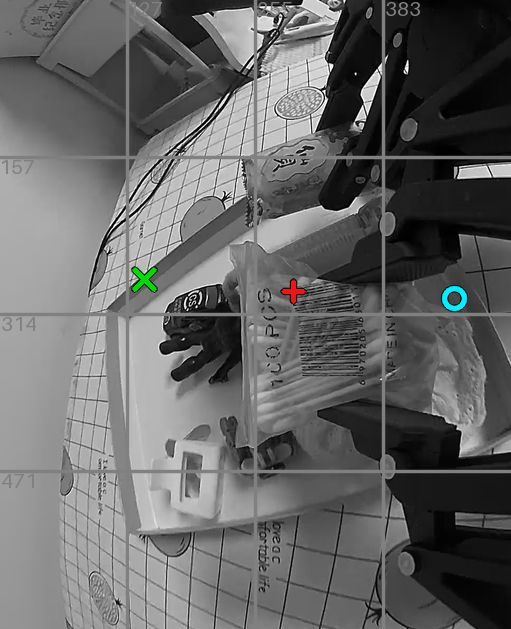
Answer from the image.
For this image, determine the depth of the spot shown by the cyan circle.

The depth is 16.9 centimetres.

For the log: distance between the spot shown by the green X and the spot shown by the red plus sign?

That's roughly 22.3 centimetres.

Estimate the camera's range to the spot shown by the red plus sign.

The depth is 11.9 centimetres.

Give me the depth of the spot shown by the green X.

It's 30.4 centimetres away.

